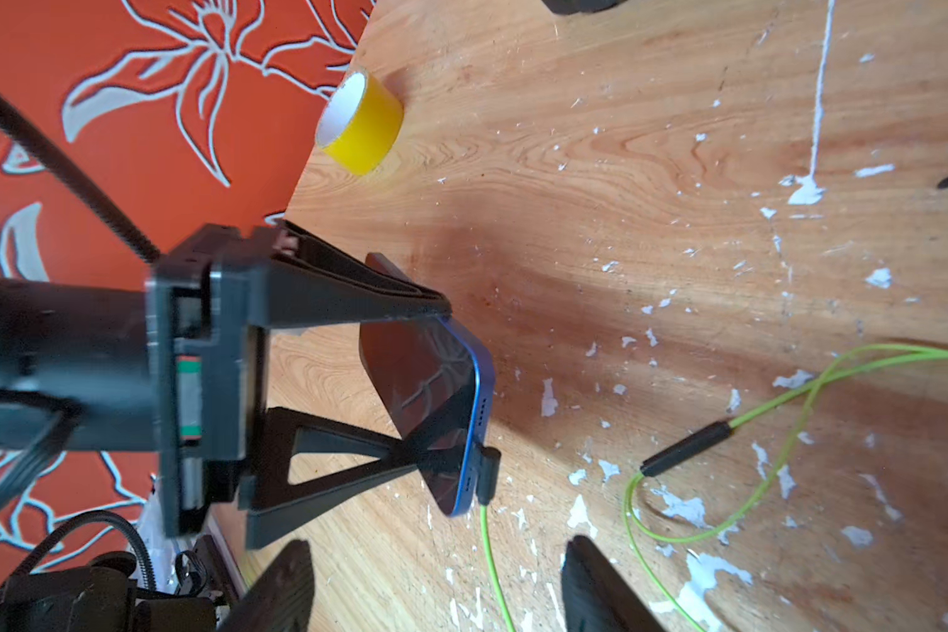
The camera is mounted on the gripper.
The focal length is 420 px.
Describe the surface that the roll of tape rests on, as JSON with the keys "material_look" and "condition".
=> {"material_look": "wood grain", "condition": "worn, with chipped white patches"}
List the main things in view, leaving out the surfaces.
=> Black robot gripper, phone, yellow tape roll, green cable, black cables
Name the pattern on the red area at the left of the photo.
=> White floral outlines
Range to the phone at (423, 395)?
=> 7.7 inches.
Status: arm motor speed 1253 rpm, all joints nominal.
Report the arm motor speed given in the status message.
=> The arm motor speed is 1253 rpm.
